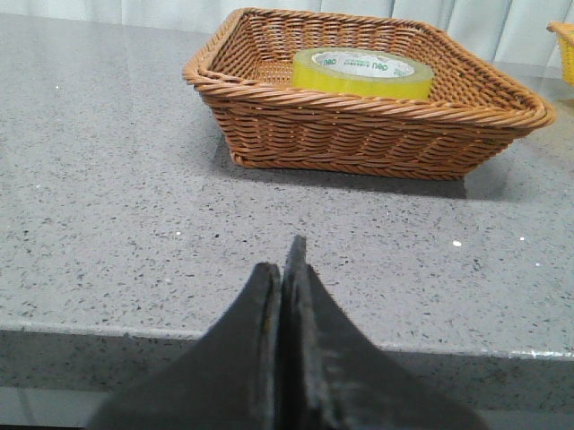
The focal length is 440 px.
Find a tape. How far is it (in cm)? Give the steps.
Location: (407, 78)
Edges: (293, 65), (432, 79)
Apparent size = √((432 − 293)² + (79 − 65)²) = 140 px
Actual size ≈ 10.2 cm
Distance from the camera = focal length × actual size / apparent size = 440 × 10.2 / 140 = 32.1 cm
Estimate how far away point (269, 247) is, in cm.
23.7
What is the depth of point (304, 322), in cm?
8.5
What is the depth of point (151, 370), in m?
0.18
